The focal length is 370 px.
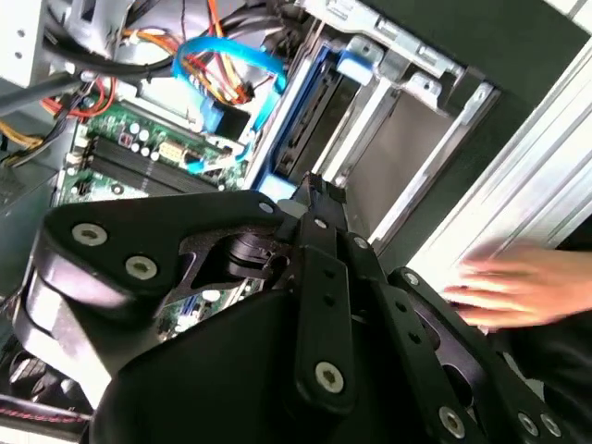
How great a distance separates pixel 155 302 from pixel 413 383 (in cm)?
5.2

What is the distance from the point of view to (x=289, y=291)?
92mm

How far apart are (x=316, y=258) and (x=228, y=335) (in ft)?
0.109

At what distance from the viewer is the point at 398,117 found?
30.6 centimetres

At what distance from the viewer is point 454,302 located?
1.431 feet

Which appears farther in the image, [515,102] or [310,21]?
[310,21]

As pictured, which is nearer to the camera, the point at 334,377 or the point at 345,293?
the point at 334,377

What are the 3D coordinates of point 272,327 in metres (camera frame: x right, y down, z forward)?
(-0.005, 0.023, 0.079)

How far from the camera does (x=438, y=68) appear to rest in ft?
0.547

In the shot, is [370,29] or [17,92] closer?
[370,29]

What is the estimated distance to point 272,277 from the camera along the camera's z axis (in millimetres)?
114

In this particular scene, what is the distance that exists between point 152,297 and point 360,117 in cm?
15.5

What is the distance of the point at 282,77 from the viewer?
23.5cm

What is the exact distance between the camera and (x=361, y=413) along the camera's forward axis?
0.068 m

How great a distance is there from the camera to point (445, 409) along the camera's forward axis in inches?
2.71

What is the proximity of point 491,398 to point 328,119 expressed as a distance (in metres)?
0.145

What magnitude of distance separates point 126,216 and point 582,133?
430 millimetres

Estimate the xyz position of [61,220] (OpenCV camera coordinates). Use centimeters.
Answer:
(-4.5, 0.0, 7.0)

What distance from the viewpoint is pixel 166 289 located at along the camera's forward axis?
69 millimetres

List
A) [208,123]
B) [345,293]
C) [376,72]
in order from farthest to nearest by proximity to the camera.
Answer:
[376,72] → [208,123] → [345,293]

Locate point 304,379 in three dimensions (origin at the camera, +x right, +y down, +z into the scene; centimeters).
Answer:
(0.2, 2.7, 6.1)

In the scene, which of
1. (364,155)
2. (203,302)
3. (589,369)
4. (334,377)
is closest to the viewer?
(334,377)

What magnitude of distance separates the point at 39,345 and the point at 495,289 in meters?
0.427
